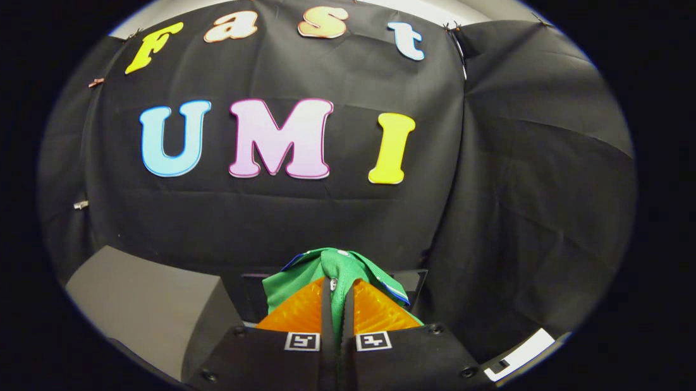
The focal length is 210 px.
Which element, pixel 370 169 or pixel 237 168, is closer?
pixel 237 168

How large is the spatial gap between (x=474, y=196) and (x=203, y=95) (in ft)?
3.719

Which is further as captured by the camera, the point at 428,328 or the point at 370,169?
the point at 370,169

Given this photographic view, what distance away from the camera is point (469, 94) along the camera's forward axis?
2.283ft

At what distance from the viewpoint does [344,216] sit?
2.576ft

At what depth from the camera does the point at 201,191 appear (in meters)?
0.626

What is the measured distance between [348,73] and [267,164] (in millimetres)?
478

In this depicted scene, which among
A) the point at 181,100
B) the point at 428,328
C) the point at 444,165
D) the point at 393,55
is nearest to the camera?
the point at 428,328

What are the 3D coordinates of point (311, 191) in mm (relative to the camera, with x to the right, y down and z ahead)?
(-130, -15, 728)

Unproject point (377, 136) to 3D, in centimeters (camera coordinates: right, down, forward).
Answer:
(11.0, -24.5, 72.3)

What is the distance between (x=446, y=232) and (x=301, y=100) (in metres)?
0.872

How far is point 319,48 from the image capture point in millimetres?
571

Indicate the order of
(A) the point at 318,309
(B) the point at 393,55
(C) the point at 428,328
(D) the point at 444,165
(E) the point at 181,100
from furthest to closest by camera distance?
(D) the point at 444,165 > (B) the point at 393,55 > (E) the point at 181,100 > (A) the point at 318,309 > (C) the point at 428,328

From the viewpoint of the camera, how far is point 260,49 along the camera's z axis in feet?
1.699

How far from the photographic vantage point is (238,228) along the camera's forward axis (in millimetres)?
699

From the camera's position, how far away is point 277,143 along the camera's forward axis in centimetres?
65.2

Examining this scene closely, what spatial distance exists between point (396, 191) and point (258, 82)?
2.294ft

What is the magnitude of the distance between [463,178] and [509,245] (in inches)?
15.15

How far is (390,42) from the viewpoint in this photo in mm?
610

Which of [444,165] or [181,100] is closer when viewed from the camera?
[181,100]

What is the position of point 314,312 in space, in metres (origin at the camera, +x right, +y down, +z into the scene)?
(-0.017, 0.069, 0.090)

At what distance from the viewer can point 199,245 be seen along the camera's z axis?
674mm

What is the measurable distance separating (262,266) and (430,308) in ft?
2.857
